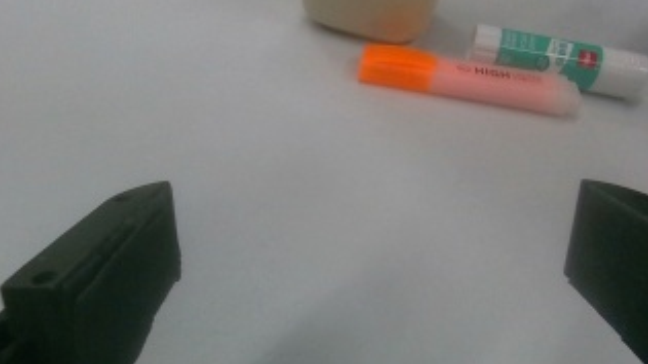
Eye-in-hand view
### depth of the orange highlighter
(A) 24.1 cm
(B) 13.1 cm
(A)

### Measure the orange highlighter for me, longest side.
(A) 8.4 cm
(B) 11.9 cm
(C) 6.0 cm
(D) 16.8 cm
(B)

